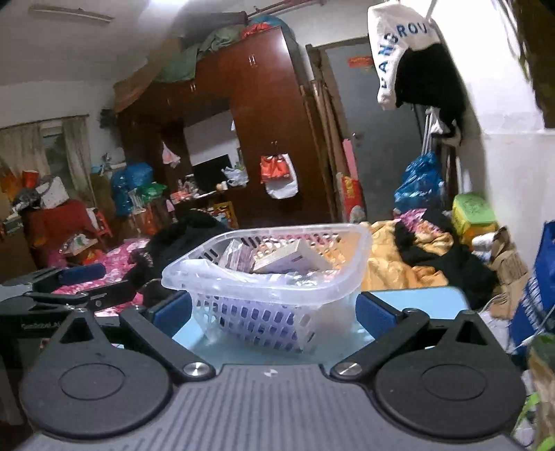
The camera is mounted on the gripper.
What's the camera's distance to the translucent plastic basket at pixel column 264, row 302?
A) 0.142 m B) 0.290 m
B
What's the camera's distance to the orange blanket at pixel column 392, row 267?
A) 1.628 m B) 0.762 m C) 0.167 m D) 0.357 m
B
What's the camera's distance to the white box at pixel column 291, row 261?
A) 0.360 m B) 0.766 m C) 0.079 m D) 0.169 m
A
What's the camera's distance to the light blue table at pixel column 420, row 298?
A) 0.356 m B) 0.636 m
A
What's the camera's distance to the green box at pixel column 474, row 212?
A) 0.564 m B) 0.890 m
B
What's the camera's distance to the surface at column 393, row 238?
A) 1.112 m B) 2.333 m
A
